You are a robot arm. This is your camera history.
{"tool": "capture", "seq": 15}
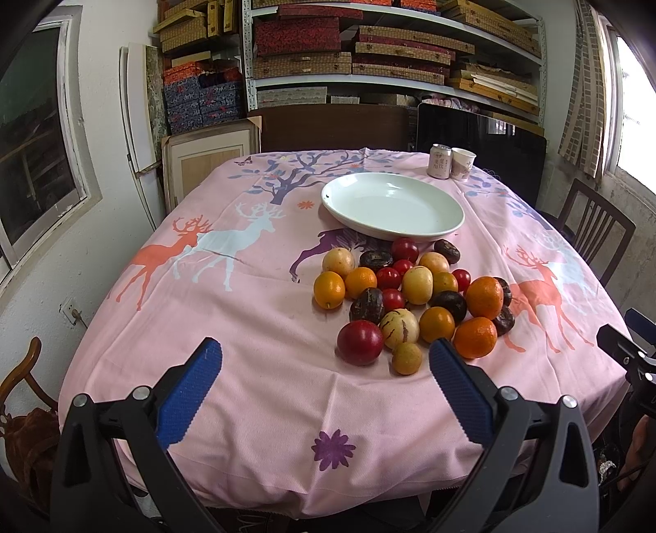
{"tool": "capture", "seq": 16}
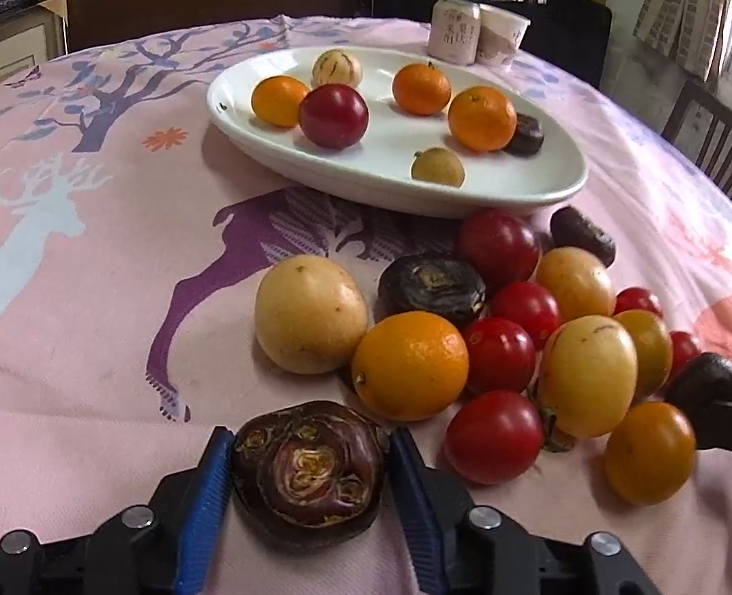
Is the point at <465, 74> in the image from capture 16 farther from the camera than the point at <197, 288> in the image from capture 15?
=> Yes.
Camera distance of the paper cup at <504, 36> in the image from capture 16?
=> About 18.3 inches.
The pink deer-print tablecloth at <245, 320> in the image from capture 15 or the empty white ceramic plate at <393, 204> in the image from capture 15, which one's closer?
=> The pink deer-print tablecloth.
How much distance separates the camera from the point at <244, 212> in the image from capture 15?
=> About 17.6 inches.
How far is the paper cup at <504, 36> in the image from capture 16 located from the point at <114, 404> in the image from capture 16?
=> About 23.2 inches.
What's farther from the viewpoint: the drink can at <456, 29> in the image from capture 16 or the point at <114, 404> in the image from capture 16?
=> The drink can at <456, 29> in the image from capture 16.
